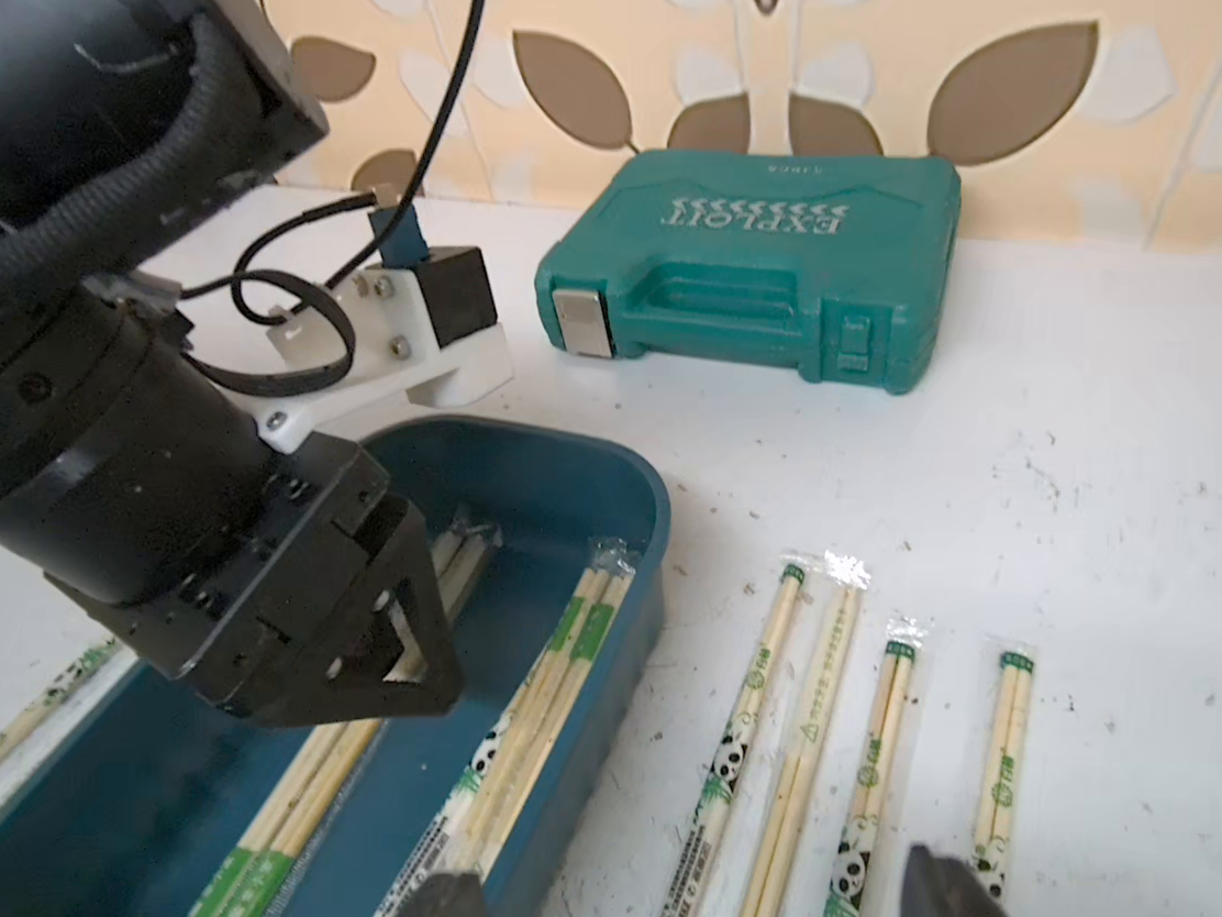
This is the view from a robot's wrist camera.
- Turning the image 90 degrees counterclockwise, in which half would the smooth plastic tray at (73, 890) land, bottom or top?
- bottom
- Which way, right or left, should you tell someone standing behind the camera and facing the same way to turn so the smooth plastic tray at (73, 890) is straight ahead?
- left
